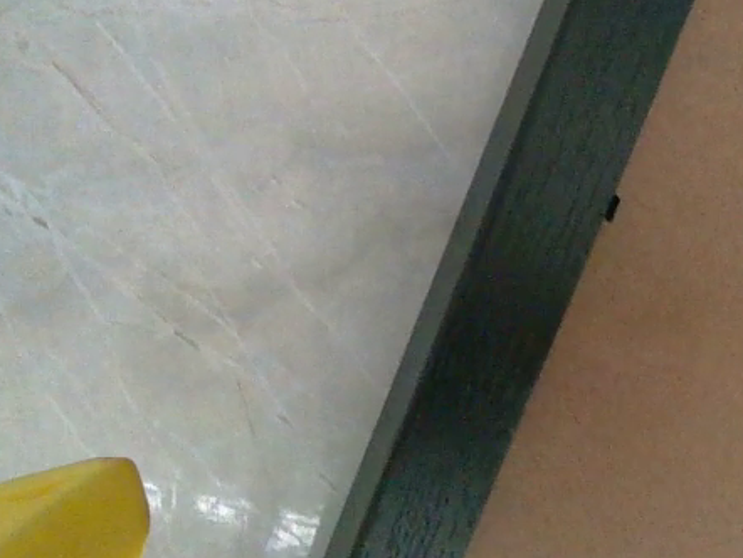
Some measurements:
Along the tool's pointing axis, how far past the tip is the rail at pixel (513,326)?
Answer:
0.031m
